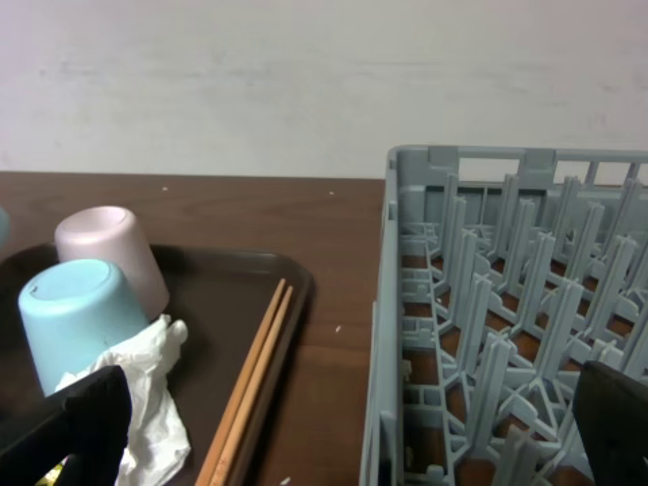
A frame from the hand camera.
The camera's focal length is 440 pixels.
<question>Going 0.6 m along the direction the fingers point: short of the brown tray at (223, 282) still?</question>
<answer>No.</answer>
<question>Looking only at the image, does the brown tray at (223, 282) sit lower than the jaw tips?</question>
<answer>No.</answer>
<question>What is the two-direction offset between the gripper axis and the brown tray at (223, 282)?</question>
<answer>0.120 m to the left and 0.130 m down.</answer>
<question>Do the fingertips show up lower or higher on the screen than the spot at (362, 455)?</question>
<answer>Higher.</answer>
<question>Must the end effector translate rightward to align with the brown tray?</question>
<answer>No.</answer>
